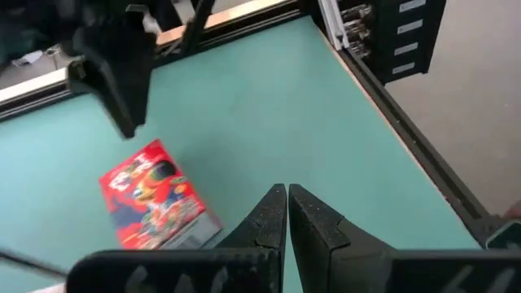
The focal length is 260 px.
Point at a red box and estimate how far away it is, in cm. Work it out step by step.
Location: (155, 199)
Edge pixels: (116, 235), (190, 183)
Size in the image = √((190 - 116)² + (235 - 183)²) = 90 px
Actual size ≈ 7.4 cm
Depth = focal length · actual size / size in the image = 260 · 7.4 / 90 = 21.4 cm
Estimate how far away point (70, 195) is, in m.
0.32
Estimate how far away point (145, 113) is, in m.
0.23
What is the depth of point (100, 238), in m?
0.27
